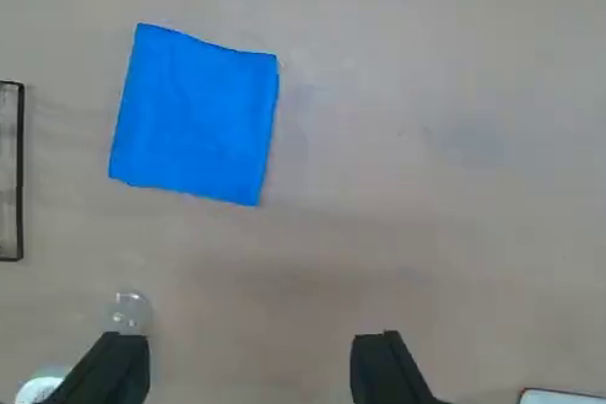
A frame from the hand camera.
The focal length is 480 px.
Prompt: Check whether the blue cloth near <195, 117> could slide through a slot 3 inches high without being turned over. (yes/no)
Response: yes

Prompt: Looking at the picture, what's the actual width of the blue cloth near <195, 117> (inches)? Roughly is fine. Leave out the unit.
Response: 7

